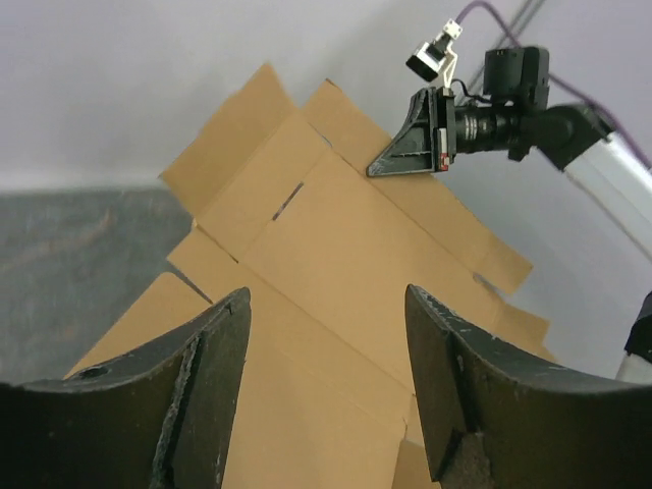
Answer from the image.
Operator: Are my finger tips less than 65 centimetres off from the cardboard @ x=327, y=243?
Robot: Yes
